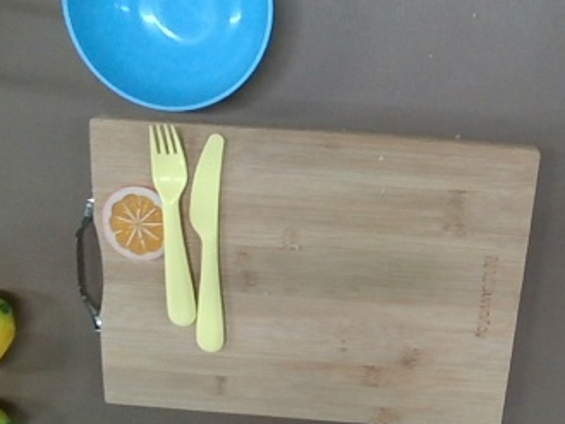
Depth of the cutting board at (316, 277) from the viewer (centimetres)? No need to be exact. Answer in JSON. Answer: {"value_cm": 51}
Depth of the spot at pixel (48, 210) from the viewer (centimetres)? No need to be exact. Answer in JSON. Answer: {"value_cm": 54}
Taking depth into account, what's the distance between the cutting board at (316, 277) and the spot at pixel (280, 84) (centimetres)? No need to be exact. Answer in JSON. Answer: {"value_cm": 15}
